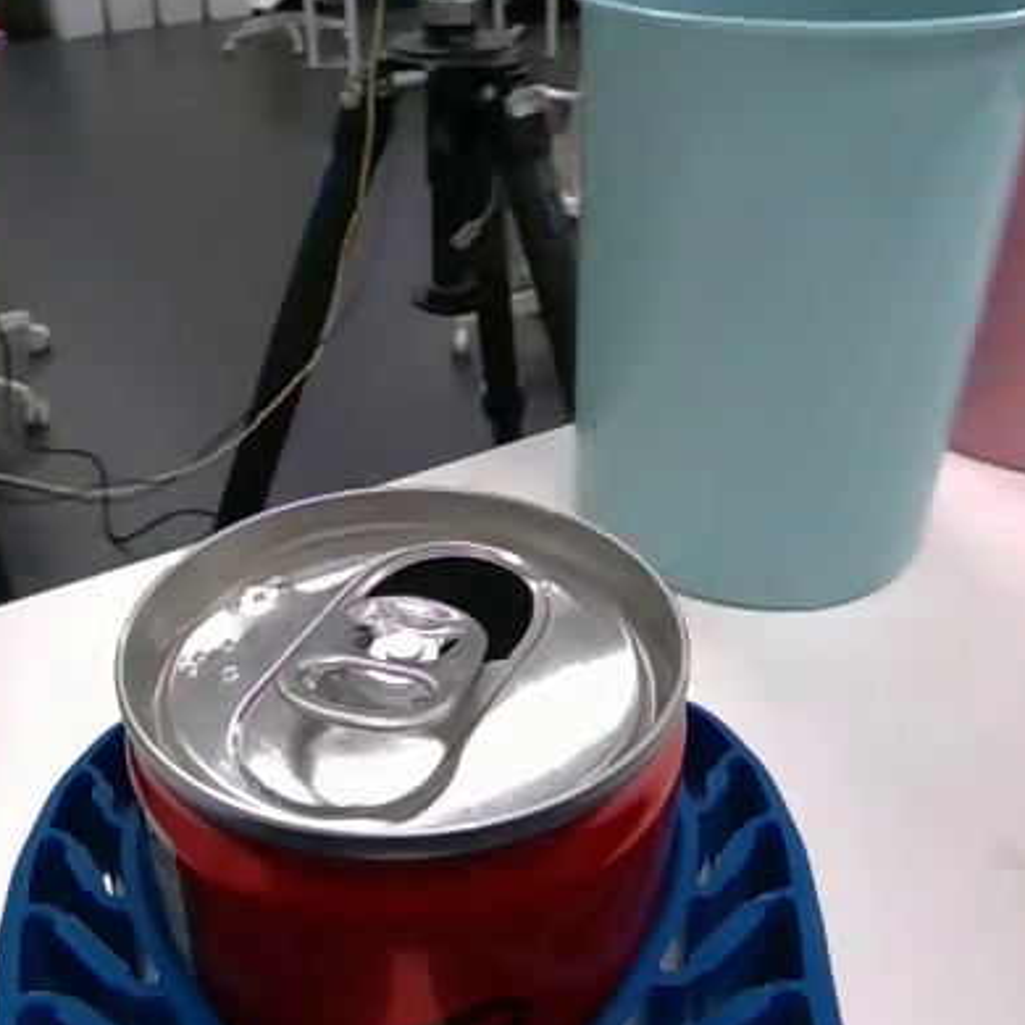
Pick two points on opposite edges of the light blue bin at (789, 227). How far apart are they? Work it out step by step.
Real size ≈ 13.9 cm
Opposite edges: (582, 279), (986, 279)
Apparent size = 986 - 582 = 404 px
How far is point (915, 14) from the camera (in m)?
0.403
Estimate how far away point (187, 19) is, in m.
6.295
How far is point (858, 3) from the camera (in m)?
0.419
